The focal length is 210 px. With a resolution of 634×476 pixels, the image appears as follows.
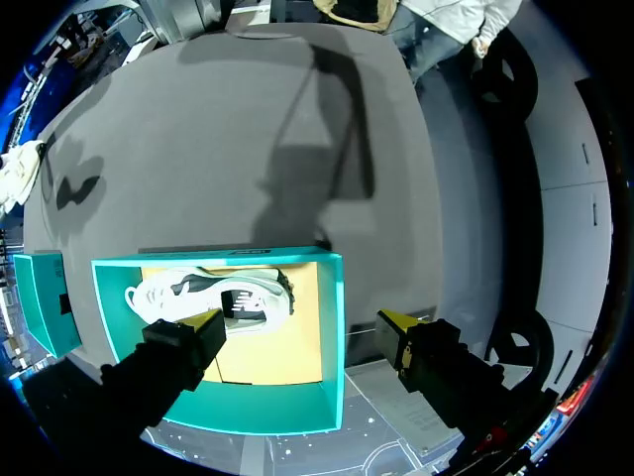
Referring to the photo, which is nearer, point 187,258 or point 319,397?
point 187,258

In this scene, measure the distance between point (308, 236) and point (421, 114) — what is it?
1.332 feet

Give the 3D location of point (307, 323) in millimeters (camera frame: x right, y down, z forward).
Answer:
(-4, 158, 362)

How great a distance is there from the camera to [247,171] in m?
0.35

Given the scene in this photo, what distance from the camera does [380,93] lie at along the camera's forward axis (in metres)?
0.38

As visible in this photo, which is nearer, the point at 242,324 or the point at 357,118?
the point at 242,324

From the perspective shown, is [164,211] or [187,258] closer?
[187,258]

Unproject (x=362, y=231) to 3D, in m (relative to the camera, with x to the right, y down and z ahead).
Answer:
(0.095, -0.011, 0.377)

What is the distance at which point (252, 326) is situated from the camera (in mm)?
265

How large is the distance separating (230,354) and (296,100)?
0.52 metres

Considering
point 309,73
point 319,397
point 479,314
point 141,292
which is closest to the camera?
point 141,292

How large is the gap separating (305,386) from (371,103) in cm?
61.5

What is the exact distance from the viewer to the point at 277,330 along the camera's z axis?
35.5 centimetres

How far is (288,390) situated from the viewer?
13.29 inches

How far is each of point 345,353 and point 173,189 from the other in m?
0.47

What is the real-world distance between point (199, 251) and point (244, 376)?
0.869 ft

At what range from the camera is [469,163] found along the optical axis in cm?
41.8

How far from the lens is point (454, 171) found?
0.41m

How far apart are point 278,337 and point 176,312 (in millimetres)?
188

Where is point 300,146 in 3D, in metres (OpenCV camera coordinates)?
(-0.017, -0.168, 0.362)

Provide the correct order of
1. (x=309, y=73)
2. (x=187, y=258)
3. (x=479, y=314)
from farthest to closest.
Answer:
(x=479, y=314)
(x=309, y=73)
(x=187, y=258)

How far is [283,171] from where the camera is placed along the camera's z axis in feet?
1.18

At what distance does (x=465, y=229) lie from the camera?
413 mm
